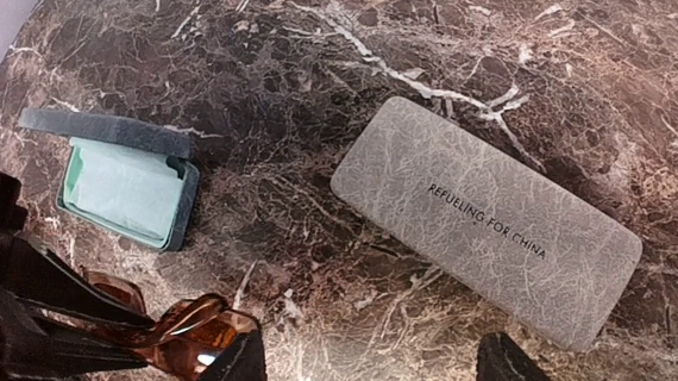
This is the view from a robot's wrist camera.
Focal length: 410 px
(1) Q: lateral offset of the small grey box at 527,244 from the end effector's fingertips. (Unit: mm) No need to be exact. Digits only. Count right as positive.
Solution: +74
(2) tcp to the small grey box at 527,244 along the approach axis, how far
(Unit: mm) No need to be exact. Digits only.
Solution: 81
